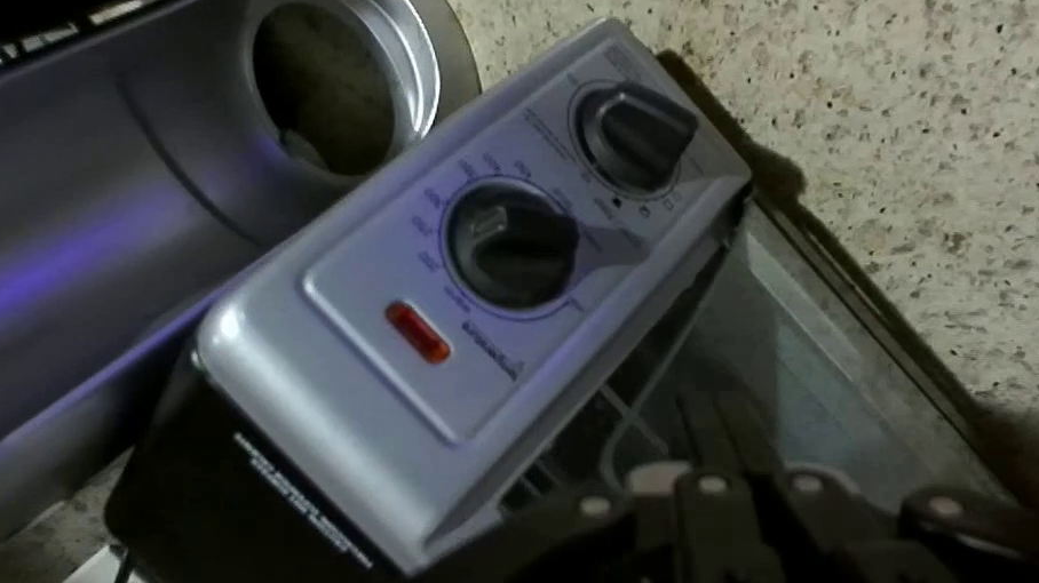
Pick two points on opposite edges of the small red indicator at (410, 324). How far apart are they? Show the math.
Actual size ≈ 2.0 cm
Endpoints: (391, 304), (444, 360)
Size in the image = √((444 - 391)² + (360 - 304)²) = 77 px
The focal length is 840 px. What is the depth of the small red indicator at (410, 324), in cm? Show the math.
Depth = focal length · actual size / size in the image = 840 · 2.0 / 77 = 21.8 cm
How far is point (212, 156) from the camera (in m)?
0.399
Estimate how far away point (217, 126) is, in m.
0.402
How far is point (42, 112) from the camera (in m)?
0.320
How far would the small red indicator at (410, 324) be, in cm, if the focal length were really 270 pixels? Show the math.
Depth = focal length · actual size / size in the image = 270 · 2.0 / 77 = 7.0 cm
